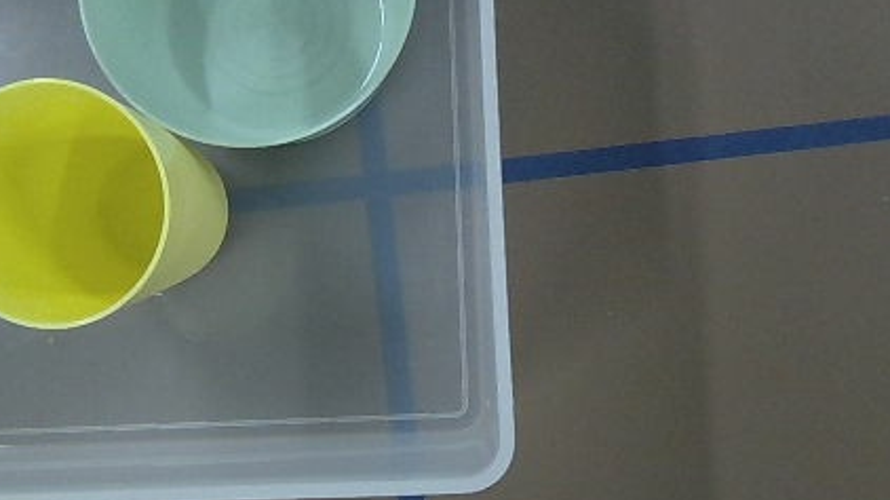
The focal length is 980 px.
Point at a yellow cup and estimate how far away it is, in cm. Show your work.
Position in the image: (72, 209)
Endpoints: (8, 319), (128, 111)
Span in pixels = sqrt((128 - 8)^2 + (319 - 111)^2) = 240 px
Real span: about 8.2 cm
Depth = focal length * real span / span in pixels = 980 * 8.2 / 240 = 33.5 cm
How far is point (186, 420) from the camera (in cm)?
38.3
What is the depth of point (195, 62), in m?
0.390
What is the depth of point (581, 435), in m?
0.384
